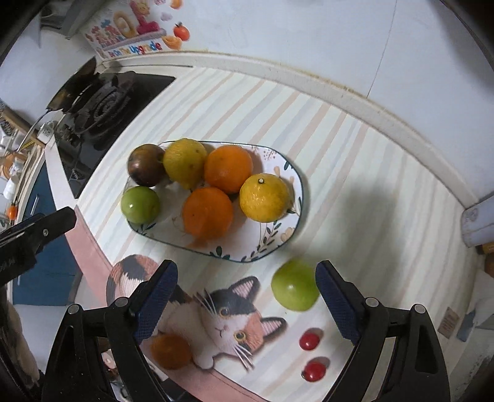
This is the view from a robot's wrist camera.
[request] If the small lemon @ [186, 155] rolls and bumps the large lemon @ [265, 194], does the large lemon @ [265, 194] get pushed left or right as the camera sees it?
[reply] right
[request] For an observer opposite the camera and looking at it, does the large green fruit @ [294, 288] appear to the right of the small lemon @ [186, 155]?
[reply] no
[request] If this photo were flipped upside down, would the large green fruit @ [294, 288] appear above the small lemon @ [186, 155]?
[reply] yes
